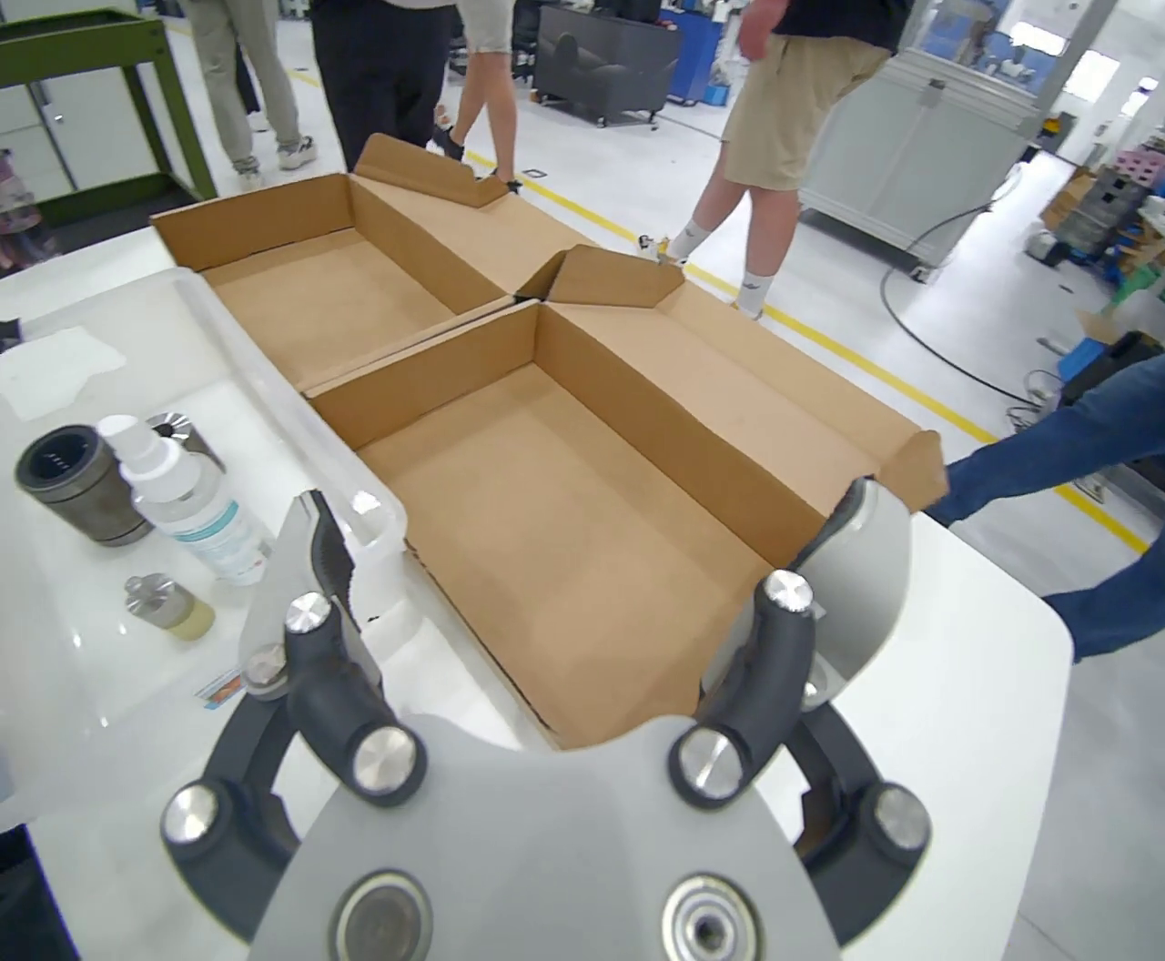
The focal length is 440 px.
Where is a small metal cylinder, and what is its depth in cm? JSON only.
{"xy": [167, 607], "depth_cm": 23.4}
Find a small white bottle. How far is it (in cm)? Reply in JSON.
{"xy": [197, 510], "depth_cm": 21.9}
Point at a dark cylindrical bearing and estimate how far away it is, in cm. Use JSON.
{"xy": [79, 489], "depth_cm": 24.3}
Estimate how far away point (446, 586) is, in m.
0.297
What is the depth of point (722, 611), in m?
0.311
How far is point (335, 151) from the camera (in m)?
2.164
